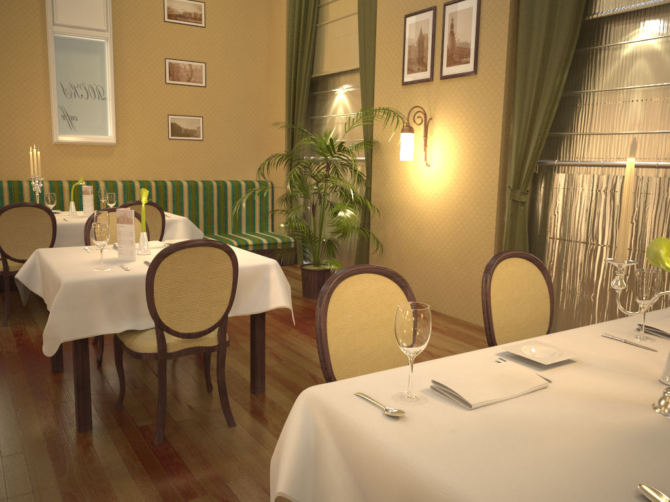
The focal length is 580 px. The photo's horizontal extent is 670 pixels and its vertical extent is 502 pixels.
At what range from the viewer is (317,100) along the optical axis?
23.2 feet

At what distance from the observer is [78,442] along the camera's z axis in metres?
2.67

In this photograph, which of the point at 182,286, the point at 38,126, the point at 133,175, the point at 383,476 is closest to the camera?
the point at 383,476

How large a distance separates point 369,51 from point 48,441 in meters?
4.55

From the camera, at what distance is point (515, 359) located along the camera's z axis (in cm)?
168

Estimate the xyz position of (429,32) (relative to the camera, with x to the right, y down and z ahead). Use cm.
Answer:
(81, -189, 500)

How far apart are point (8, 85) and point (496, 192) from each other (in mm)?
5075

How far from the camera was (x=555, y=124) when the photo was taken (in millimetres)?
4289

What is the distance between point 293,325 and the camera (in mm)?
4645

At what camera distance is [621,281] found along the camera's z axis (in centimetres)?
132

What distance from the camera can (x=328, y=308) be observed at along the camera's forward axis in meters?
1.92

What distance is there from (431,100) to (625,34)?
1645 millimetres

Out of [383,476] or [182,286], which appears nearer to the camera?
[383,476]

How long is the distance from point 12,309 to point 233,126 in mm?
3577

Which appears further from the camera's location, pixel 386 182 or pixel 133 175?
pixel 133 175

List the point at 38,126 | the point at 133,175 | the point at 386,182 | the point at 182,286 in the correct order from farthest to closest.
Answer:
the point at 133,175 → the point at 38,126 → the point at 386,182 → the point at 182,286

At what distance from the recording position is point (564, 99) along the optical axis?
4.21 meters

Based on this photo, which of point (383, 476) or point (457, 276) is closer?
point (383, 476)

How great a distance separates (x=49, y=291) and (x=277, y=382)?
1.35m

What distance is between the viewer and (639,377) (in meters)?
1.55

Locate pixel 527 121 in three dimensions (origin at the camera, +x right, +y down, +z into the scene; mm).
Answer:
(1407, -952, 4251)

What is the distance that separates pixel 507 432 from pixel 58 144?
6.38m

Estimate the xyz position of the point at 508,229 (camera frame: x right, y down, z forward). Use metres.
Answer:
(1.33, -0.17, 4.47)
